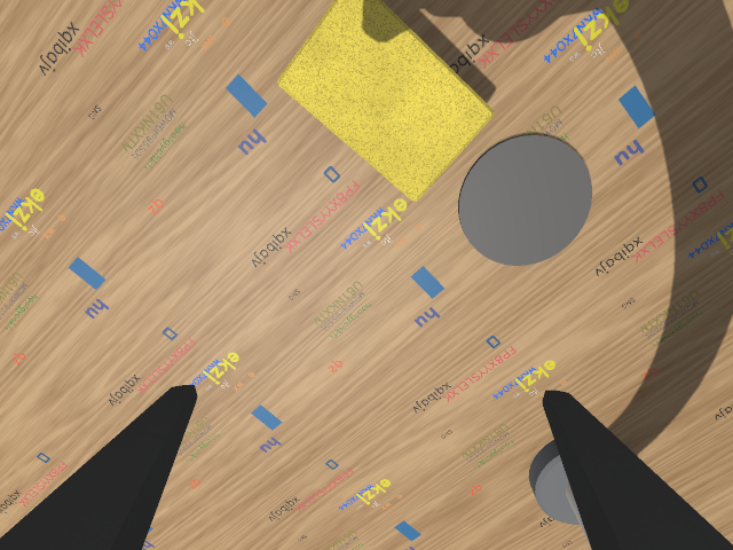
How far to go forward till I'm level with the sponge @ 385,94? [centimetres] Around 21.6cm to go.
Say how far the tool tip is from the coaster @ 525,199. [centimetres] 26.5cm in a straight line.
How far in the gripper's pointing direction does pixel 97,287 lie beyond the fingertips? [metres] Around 0.222m to go.
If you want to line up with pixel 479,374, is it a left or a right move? Right, judging by the image.
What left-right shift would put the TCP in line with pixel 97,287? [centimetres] Looks like 20.8cm to the left.
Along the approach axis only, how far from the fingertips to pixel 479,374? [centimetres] That'd be 21.1cm.
